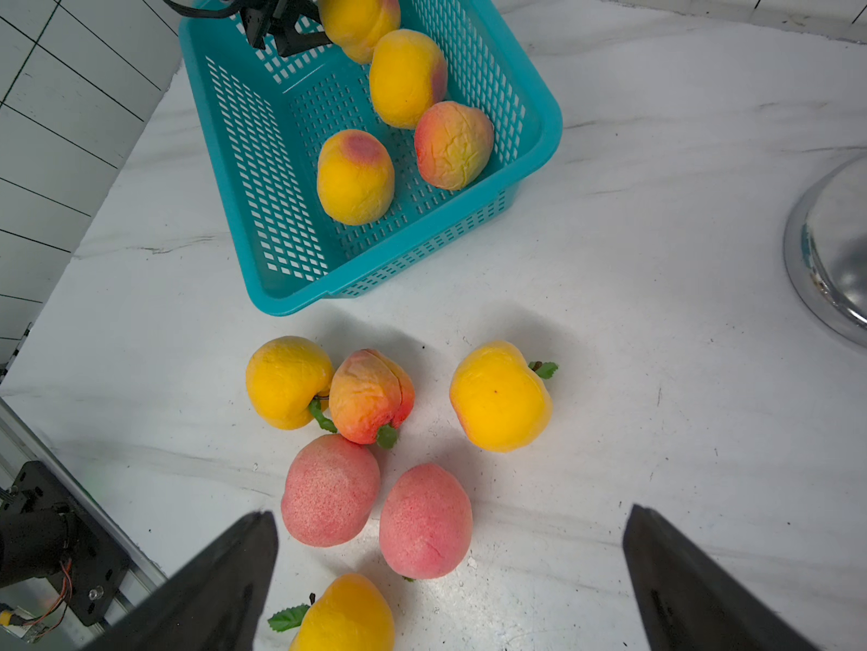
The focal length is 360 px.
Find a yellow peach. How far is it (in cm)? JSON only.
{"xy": [408, 66], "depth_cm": 33.4}
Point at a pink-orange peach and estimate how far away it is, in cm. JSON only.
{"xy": [426, 514], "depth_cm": 25.8}
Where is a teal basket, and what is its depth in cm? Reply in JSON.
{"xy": [274, 104], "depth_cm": 44.7}
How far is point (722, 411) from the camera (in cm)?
28.1
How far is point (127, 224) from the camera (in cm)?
48.8
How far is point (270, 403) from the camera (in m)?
0.298
